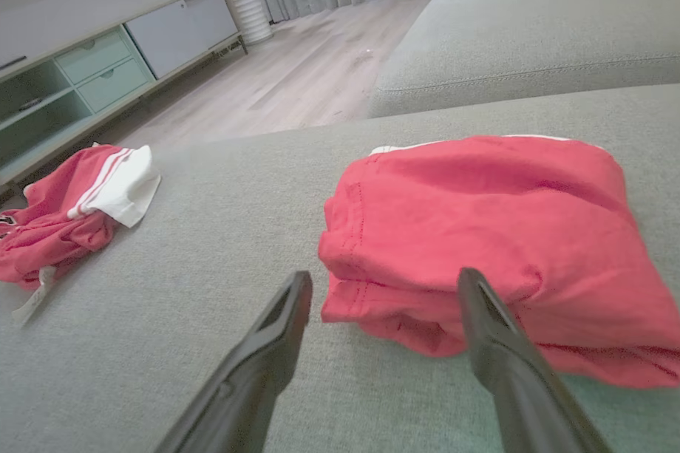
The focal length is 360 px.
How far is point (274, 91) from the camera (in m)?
1.960
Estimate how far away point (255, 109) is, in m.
1.808
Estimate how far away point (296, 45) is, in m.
2.679
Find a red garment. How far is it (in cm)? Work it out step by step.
Position in the image: (505, 206)
Opposite edges: (326, 220), (657, 272)
Apparent size = √((657 − 326)² + (272 − 220)²) = 335 px
Real size ≈ 16.0 cm
Distance from the camera = focal length × real size / apparent size = 360 × 16.0 / 335 = 17.2 cm
